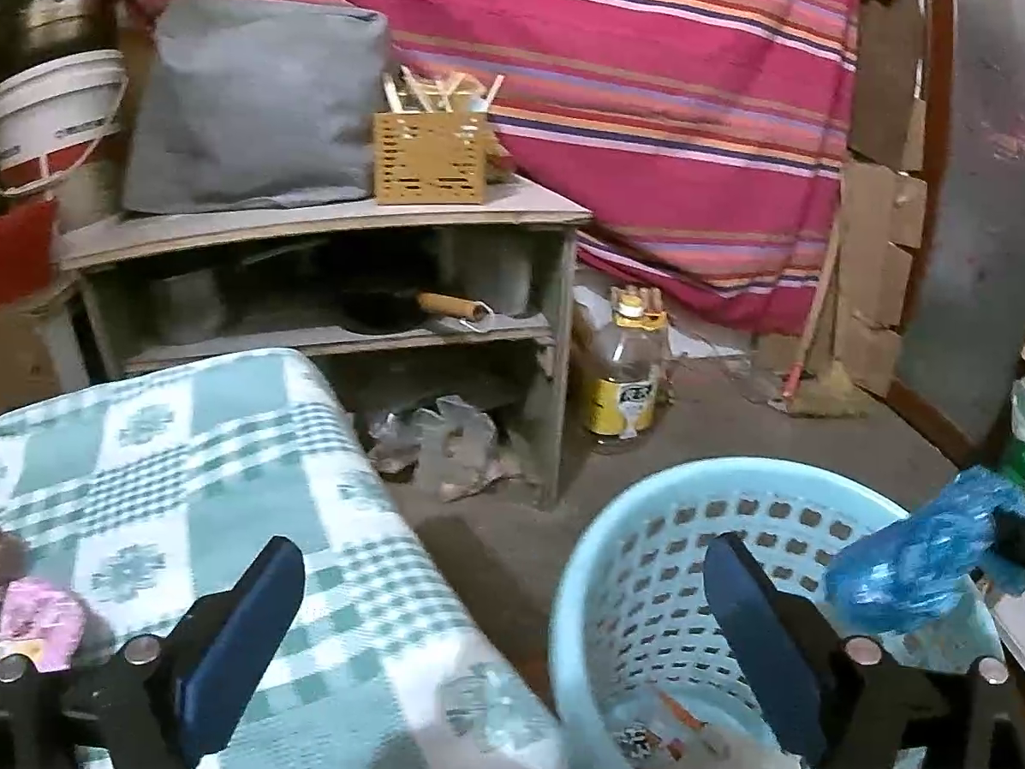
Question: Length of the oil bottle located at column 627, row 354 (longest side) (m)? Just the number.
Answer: 0.348

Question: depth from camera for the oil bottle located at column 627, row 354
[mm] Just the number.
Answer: 1071

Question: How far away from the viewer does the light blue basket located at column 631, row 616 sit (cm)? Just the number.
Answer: 31.8

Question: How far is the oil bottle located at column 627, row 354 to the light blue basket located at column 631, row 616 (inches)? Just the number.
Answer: 31.8

